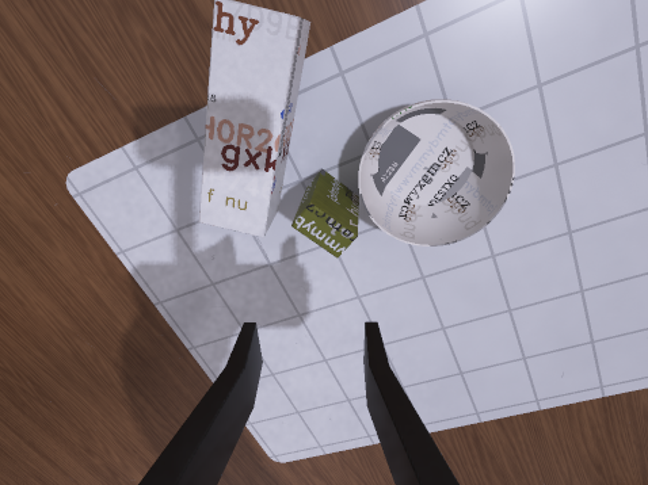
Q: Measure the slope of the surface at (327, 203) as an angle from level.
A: approximately 90°
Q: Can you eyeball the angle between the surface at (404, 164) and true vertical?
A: approximately 90°
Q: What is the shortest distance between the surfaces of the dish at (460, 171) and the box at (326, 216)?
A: approximately 0.7 cm
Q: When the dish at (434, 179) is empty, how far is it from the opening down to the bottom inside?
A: approximately 3.6 cm
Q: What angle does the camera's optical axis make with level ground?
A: approximately 61°
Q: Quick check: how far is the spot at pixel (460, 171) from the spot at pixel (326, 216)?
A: approximately 10.3 cm
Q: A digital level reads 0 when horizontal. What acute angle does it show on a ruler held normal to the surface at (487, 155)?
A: approximately 26°
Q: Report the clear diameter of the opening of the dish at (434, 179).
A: approximately 8.5 cm
